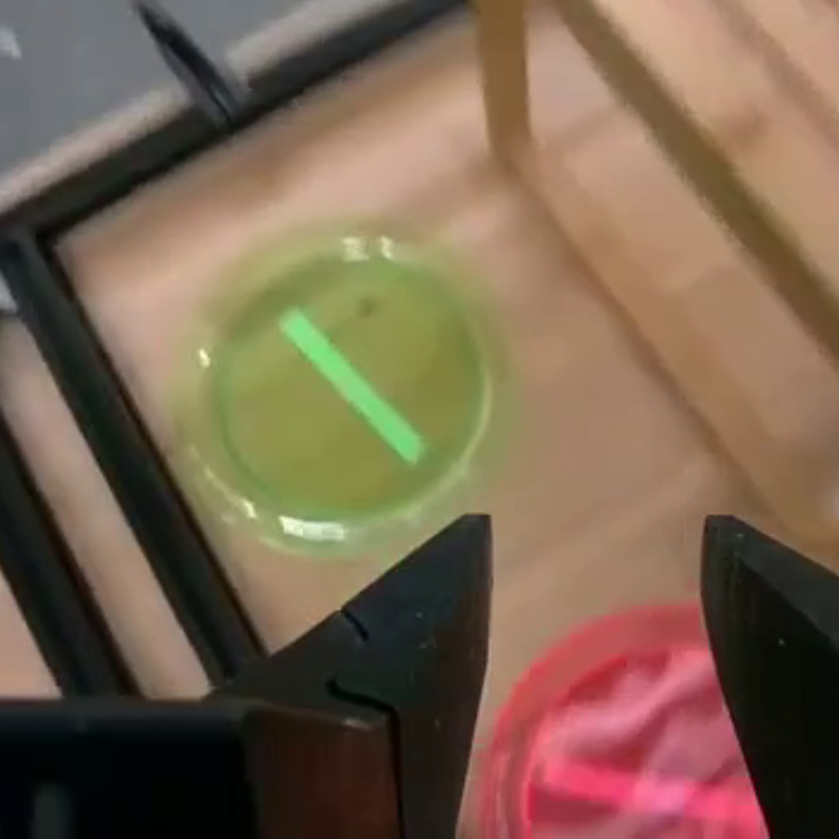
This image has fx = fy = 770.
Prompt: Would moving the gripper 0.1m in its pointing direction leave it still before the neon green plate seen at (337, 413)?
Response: yes

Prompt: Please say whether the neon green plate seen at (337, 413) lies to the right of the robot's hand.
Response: no

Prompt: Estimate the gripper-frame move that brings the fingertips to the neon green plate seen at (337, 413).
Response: 0.105m to the left, then 0.068m down, then 0.247m forward

